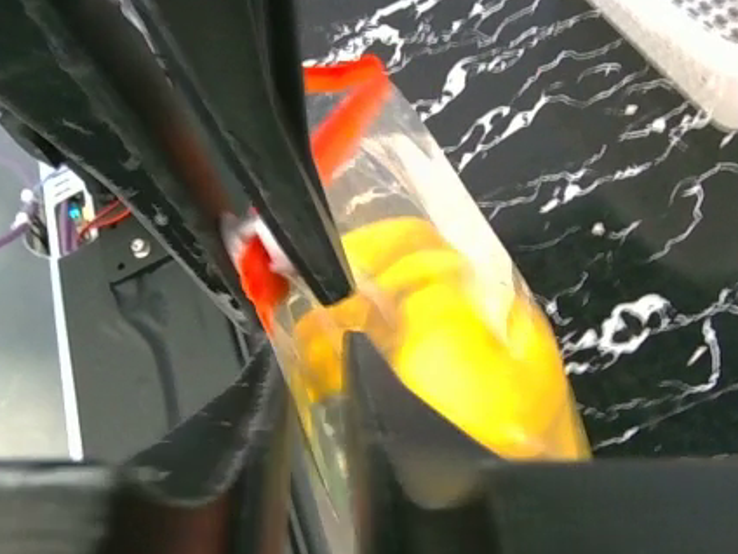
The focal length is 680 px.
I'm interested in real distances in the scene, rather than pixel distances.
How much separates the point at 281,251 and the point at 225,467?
0.044 m

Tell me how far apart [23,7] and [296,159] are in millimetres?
42

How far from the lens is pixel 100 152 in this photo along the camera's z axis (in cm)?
9.4

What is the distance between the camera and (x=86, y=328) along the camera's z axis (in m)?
0.482

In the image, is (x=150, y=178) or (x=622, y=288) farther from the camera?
(x=622, y=288)

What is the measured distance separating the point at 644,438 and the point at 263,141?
31.8 centimetres

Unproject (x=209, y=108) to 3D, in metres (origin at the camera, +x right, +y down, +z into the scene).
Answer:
(-0.022, -0.023, 0.093)

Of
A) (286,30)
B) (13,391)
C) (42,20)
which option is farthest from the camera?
(13,391)

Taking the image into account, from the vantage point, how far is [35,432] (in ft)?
1.494

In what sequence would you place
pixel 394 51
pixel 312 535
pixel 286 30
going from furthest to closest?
1. pixel 394 51
2. pixel 312 535
3. pixel 286 30

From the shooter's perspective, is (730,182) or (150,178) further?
(730,182)

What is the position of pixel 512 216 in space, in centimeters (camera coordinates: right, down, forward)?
(8.9, -3.8, 43.3)

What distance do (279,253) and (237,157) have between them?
20mm

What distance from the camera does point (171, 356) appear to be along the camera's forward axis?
1.483 ft

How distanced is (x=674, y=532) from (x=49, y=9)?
0.279 feet

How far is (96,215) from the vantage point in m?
0.526

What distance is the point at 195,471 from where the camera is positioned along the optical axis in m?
0.075

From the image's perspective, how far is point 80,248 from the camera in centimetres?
52.0

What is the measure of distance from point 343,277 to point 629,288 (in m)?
0.314

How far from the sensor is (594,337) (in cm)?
38.6

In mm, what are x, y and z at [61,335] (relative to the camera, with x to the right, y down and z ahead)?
(-225, 43, 486)

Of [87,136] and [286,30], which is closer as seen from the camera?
[87,136]

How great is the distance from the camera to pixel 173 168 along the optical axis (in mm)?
101
